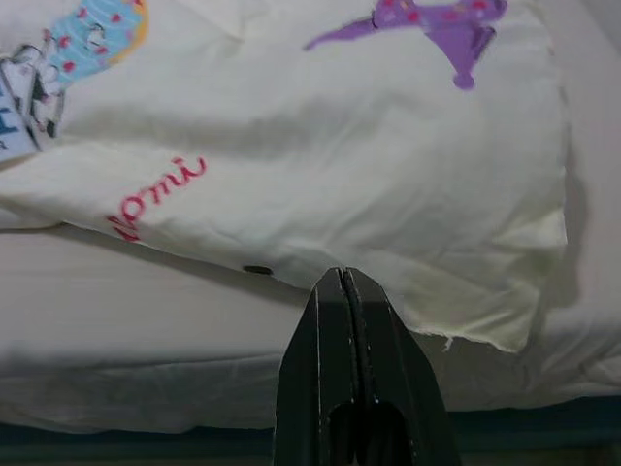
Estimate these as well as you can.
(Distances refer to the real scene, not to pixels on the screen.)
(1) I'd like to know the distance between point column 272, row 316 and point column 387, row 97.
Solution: 158 millimetres.
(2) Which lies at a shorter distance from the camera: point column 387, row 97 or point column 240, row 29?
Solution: Point column 387, row 97.
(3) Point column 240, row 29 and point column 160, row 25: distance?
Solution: 81 millimetres.
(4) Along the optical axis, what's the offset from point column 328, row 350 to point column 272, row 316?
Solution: 195 millimetres.
